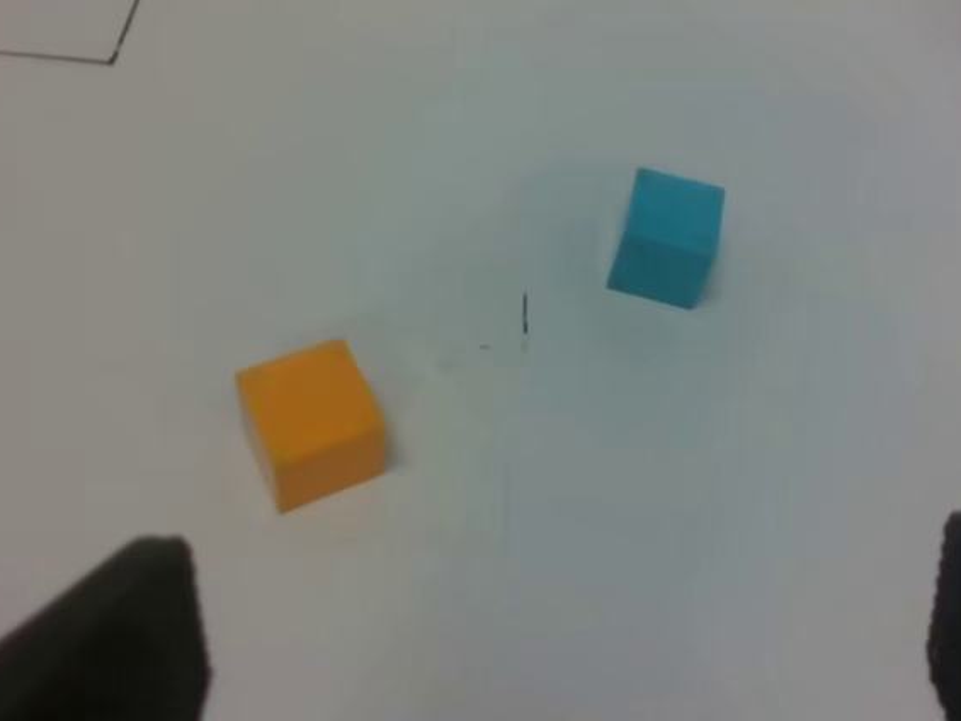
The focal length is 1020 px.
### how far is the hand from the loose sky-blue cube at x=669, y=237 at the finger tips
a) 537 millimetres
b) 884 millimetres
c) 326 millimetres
c)

